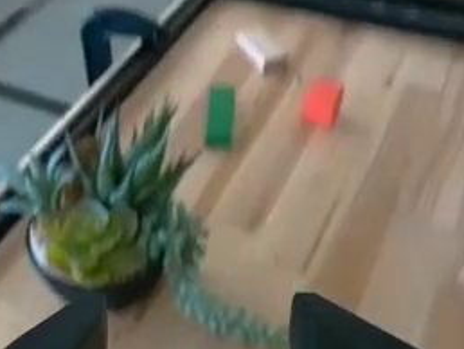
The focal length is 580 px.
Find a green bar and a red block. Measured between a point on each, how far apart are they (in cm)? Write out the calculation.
Green bar: at (220, 99), depth: about 55.1 cm
Red block: at (324, 96), depth: about 53.2 cm
Offset in the image plane: about 9.3 cm
Depth offset = 55.1 - 53.2 = 1.9 cm
Distance = sqrt(offset in the image plane^2 + depth offset^2) = sqrt(9.3^2 + 1.9^2) = 9.5 cm
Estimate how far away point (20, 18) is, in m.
2.56
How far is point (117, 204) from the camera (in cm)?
38.4
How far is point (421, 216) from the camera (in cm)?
46.1
